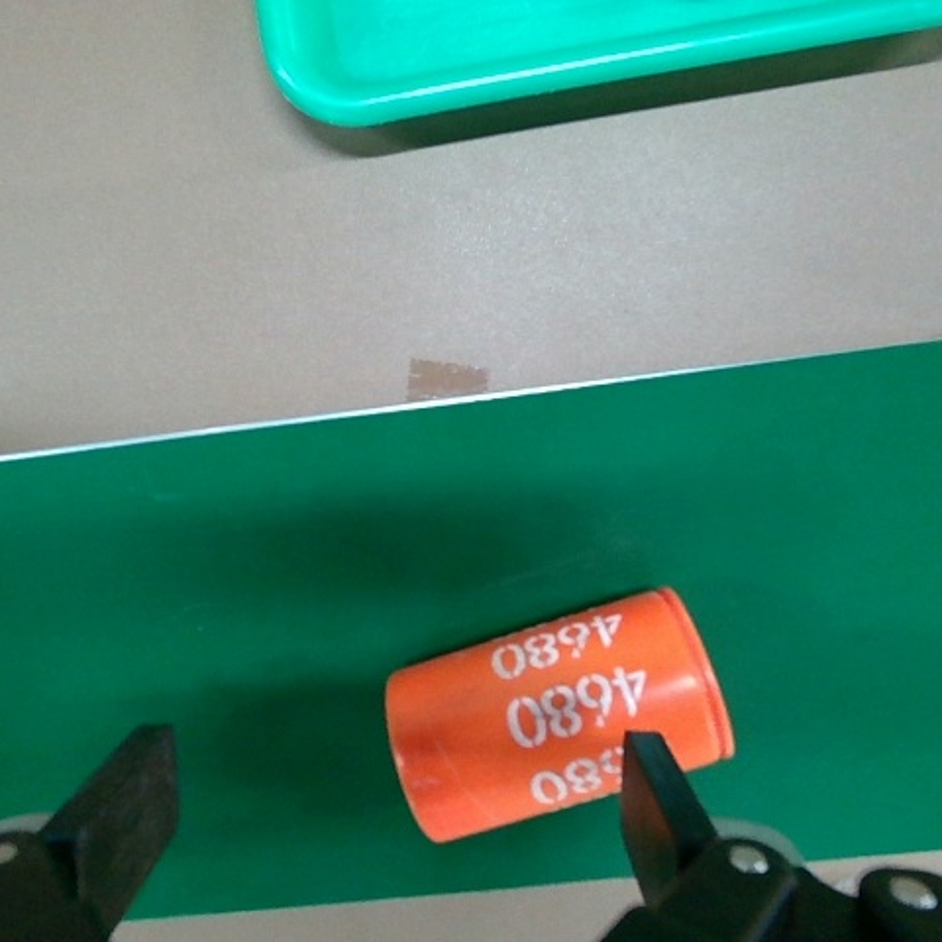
[request] whats the distance to the green tray seen at (354, 59) from the gripper fingers
[reply] about 23.1cm
